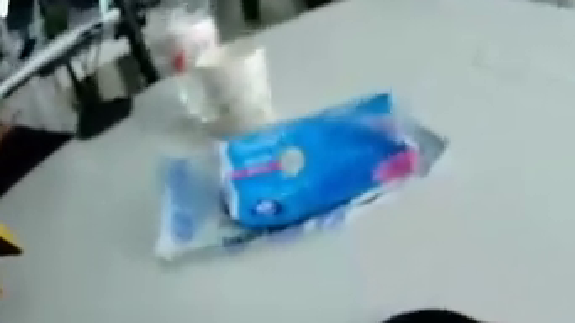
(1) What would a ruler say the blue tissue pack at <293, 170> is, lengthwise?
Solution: 5.2 in
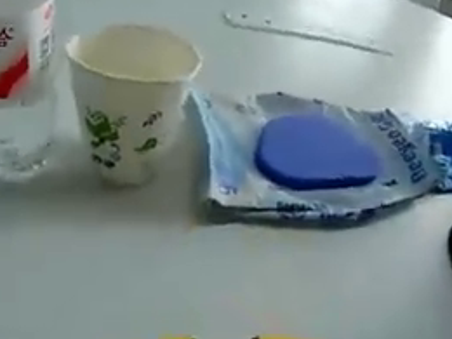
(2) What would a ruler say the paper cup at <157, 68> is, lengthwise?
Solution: 3.7 in
